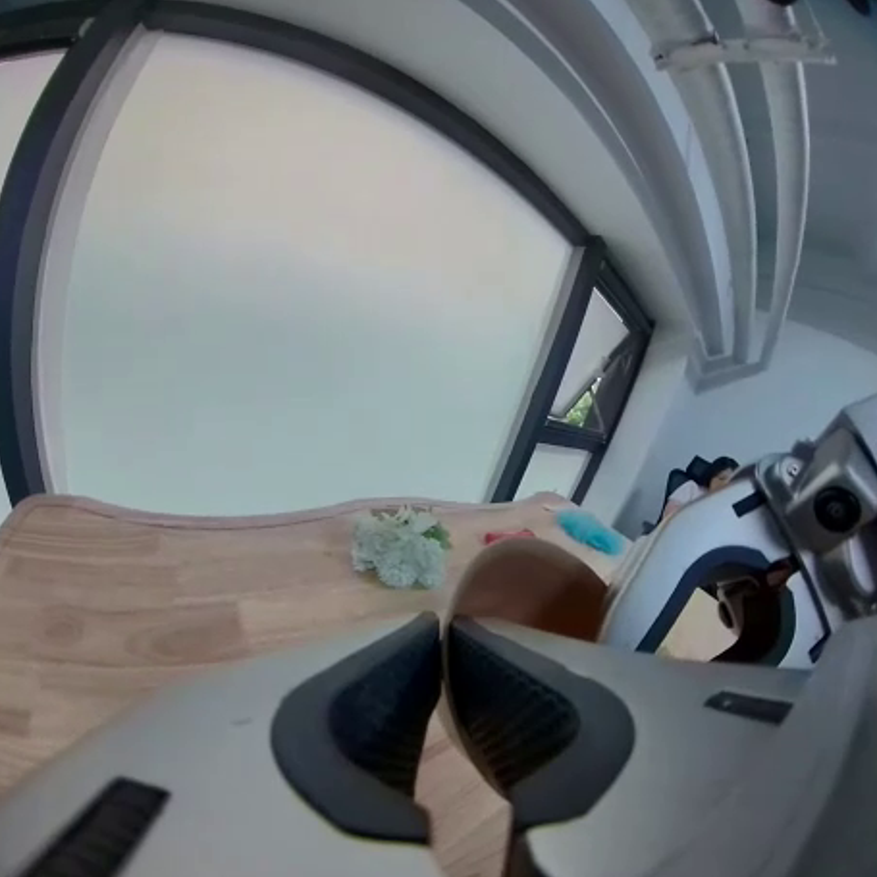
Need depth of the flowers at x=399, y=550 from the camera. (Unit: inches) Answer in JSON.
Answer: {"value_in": 15.0}
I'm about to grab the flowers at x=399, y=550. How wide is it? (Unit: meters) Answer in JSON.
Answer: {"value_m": 0.136}
